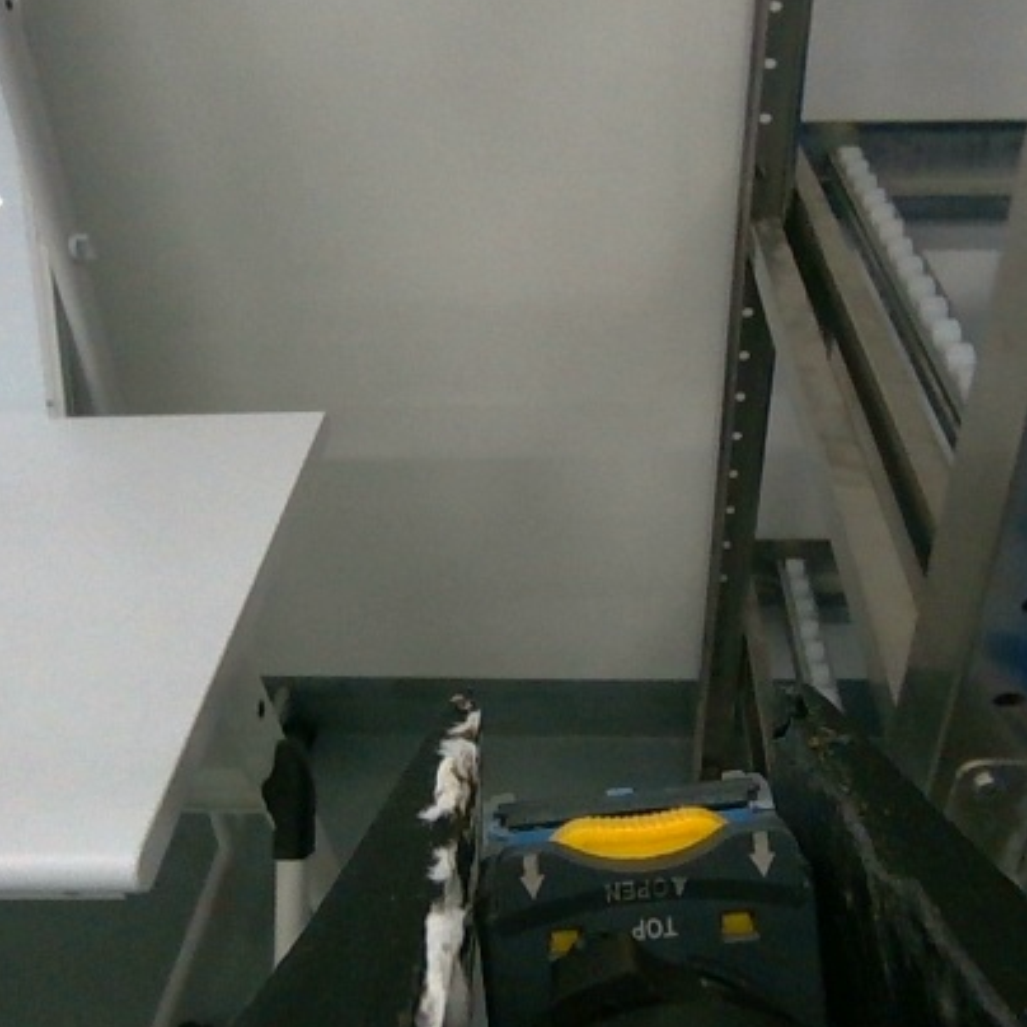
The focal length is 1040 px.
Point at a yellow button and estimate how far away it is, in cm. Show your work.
Position in the image: (654, 835)
Edges: (561, 843), (720, 827)
Apparent size = √((720 - 561)² + (843 - 827)²) = 160 px
Real size ≈ 1.3 cm
Depth = focal length · real size / apparent size = 1040 · 1.3 / 160 = 8.4 cm
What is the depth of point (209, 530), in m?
0.764
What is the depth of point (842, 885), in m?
0.082
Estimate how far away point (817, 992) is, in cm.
8.0
